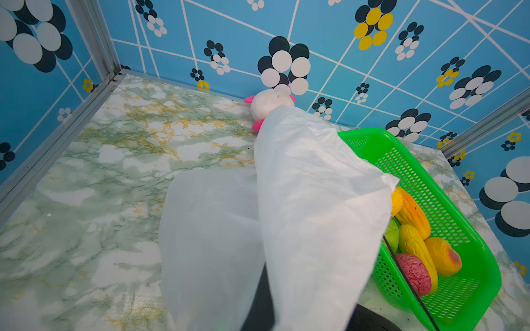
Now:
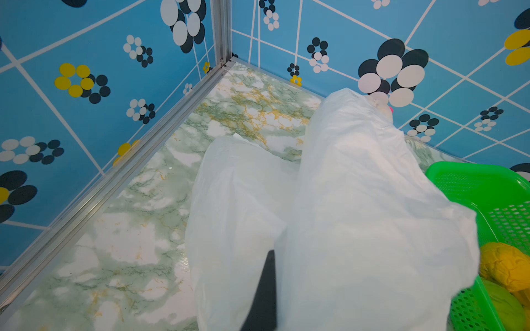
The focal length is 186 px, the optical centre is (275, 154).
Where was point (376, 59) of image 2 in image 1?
[269, 56]
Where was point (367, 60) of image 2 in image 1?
[263, 57]
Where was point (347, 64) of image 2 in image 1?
[247, 63]
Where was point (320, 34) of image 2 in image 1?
[212, 36]
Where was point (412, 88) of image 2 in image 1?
[305, 77]
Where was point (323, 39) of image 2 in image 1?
[217, 42]
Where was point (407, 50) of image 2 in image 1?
[291, 45]
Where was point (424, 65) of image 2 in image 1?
[307, 57]
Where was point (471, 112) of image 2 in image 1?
[350, 89]
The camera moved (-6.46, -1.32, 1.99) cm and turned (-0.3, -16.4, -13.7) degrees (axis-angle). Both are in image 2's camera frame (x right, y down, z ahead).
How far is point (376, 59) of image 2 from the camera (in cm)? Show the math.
Match in image 1: (269, 56)
Lens distortion: small, but non-square pixels can throw off triangulation
Depth ≈ 45.7 cm
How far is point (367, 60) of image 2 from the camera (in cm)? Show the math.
Match in image 1: (263, 57)
Lens distortion: small, but non-square pixels can throw off triangulation
Depth ≈ 46.4 cm
